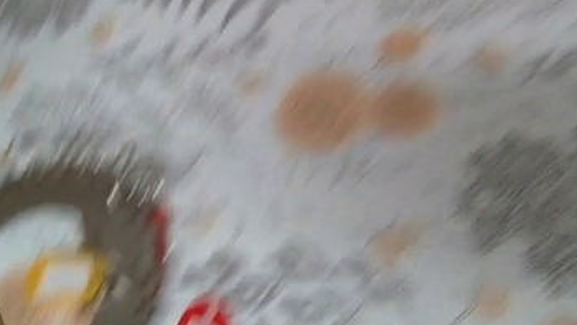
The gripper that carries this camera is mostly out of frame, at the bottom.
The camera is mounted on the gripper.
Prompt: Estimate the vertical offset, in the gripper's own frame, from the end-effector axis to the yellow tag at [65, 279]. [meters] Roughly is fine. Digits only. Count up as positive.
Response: -0.15

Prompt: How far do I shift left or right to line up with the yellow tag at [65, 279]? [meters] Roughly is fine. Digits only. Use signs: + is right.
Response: -0.12

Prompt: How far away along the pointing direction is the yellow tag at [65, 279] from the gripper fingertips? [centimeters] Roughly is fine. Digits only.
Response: 17

